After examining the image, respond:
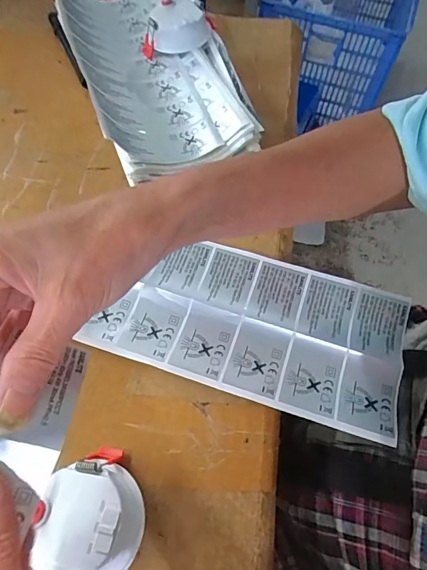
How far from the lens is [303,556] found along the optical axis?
0.363 meters

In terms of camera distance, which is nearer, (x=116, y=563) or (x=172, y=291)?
(x=116, y=563)

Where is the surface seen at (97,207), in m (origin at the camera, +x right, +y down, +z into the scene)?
(-0.051, -0.034, 0.191)

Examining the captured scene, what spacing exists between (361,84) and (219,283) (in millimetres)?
1453

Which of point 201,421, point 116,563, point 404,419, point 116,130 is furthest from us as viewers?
point 116,130

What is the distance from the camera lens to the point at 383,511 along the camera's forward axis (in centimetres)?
30.4

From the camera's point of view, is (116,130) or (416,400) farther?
(116,130)

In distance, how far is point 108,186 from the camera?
41.7cm

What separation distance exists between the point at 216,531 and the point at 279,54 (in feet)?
1.708

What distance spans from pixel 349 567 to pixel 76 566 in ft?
0.619

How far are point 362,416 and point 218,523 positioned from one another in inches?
4.85

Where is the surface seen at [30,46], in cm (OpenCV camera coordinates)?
(-22.3, -28.9, 52.8)

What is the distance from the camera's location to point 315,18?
1421 millimetres

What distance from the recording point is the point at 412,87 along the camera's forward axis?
7.473 feet

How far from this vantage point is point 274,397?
1.012 ft

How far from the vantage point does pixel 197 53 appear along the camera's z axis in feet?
1.586

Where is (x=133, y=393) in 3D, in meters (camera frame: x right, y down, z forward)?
(-0.059, 0.080, 0.314)

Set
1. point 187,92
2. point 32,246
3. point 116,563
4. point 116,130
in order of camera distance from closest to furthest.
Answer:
point 32,246 < point 116,563 < point 116,130 < point 187,92

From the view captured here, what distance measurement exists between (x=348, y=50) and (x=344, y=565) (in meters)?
1.546

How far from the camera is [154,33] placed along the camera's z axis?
1.585ft

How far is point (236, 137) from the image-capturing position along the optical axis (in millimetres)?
416

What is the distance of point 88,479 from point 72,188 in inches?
10.55

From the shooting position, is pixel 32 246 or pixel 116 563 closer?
pixel 32 246
